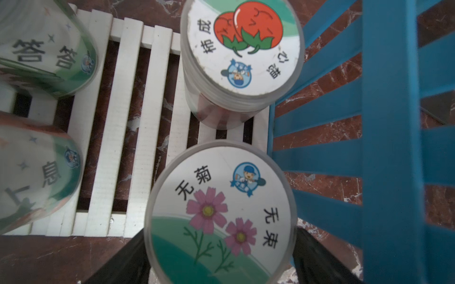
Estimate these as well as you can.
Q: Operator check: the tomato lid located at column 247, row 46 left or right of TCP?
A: right
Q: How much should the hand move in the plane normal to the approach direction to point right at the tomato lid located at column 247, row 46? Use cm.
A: right by 1.5 cm, up by 9.4 cm
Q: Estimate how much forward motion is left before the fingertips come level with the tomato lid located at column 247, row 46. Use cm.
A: ~5.4 cm
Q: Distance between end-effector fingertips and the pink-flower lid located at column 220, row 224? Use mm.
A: ~16 mm
